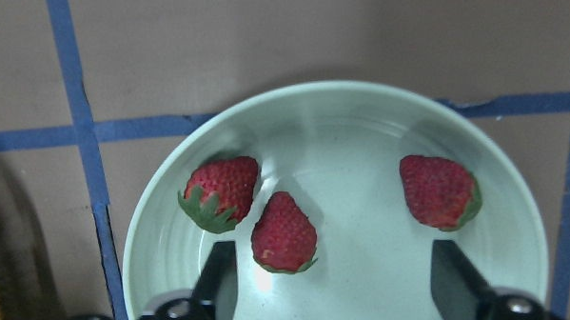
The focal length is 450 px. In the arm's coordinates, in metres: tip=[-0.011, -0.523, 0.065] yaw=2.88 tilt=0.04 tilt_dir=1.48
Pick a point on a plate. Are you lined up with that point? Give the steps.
Plate: at (355, 318)
Where the gripper would land: (328, 199)
Offset right in the picture ≈ 0.015 m
Offset up in the picture ≈ -0.066 m
Picture right, in the arm's axes = (cos(yaw), sin(yaw)) = (cos(2.88), sin(2.88)) = (-0.966, 0.259)
Picture up, in the arm's axes = (-sin(yaw), cos(yaw)) = (-0.259, -0.966)
Move = offset right × picture right + offset up × picture up = 0.015 × (-0.966, 0.259) + (-0.066) × (-0.259, -0.966) = (0.003, 0.068) m
Goal = tip + move = (-0.011, -0.523) + (0.003, 0.068) = (-0.008, -0.455) m
Distance to move = √(0.003² + 0.068²) = 0.068 m
Lined up (within 0.02 m)? 0.068 ≥ 0.02, so no
